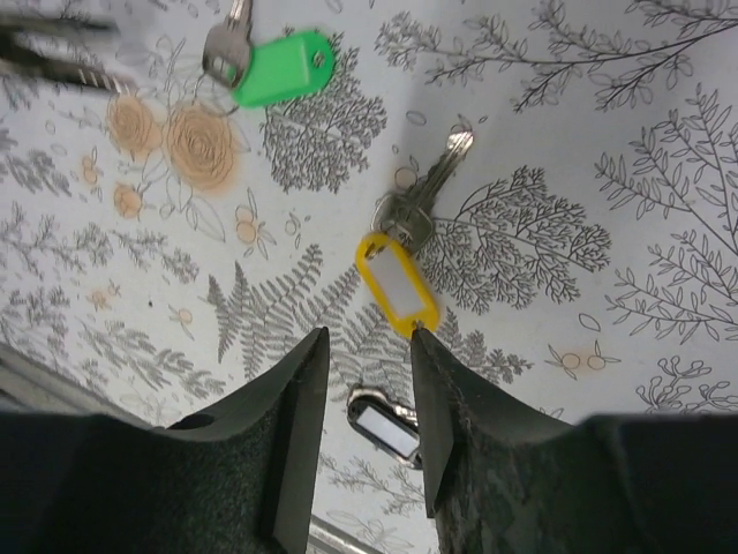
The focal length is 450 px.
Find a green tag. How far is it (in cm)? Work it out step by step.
Position in the image: (291, 68)
Endpoints: (274, 42), (289, 100)
Apparent span = √((289 − 274)² + (100 − 42)²) = 60 px
Actual span ≈ 2.2 cm
Depth = focal length × actual span ÷ apparent span = 450 × 2.2 ÷ 60 = 16.5 cm
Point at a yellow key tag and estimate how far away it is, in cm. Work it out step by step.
Position in the image: (388, 270)
Endpoints: (374, 298), (418, 272)
Apparent span = √((418 − 374)² + (298 − 272)²) = 51 px
Actual span ≈ 2.2 cm
Depth = focal length × actual span ÷ apparent span = 450 × 2.2 ÷ 51 = 19.4 cm
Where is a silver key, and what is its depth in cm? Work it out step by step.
Position in the image: (404, 212)
Endpoints: (395, 237), (458, 130)
Apparent span = √((458 − 395)² + (237 − 130)²) = 124 px
Actual span ≈ 4.7 cm
Depth = focal length × actual span ÷ apparent span = 450 × 4.7 ÷ 124 = 17.1 cm
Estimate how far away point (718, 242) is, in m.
0.145
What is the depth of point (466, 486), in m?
0.061
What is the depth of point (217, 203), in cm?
21.0
